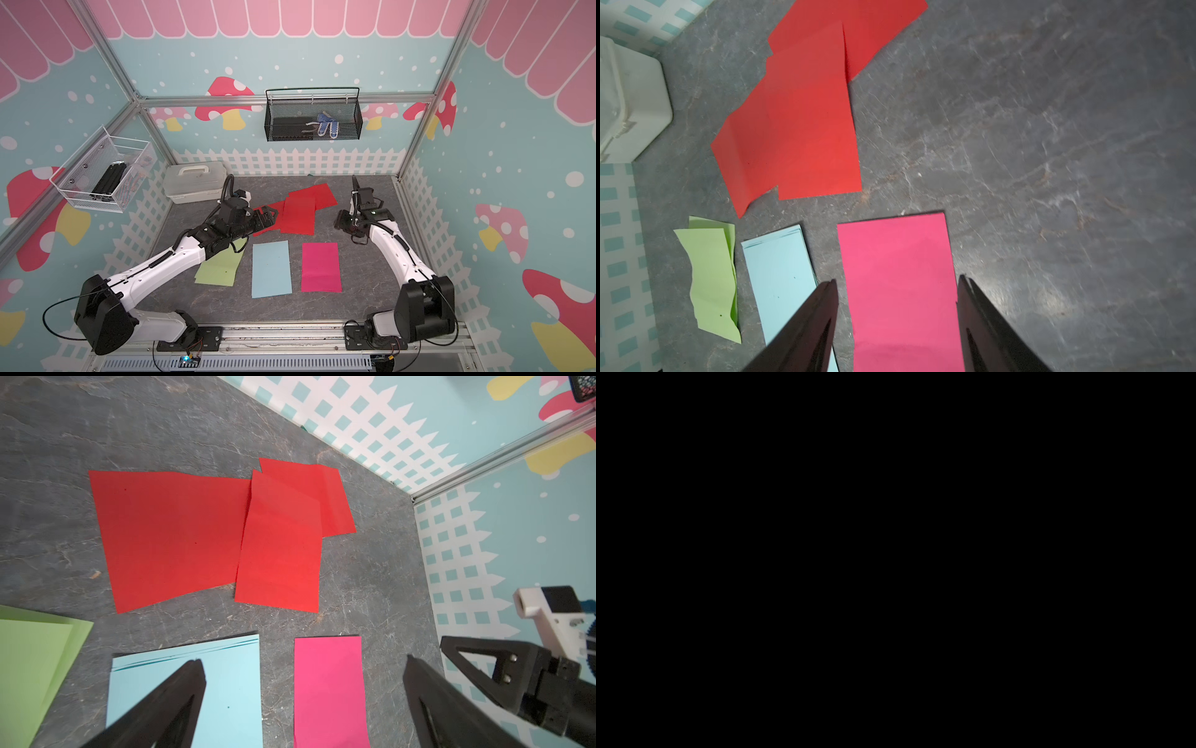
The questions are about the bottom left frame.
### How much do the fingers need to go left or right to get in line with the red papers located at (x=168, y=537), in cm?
Left: 16.1 cm.

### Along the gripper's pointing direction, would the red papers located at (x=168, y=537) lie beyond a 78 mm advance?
Yes.

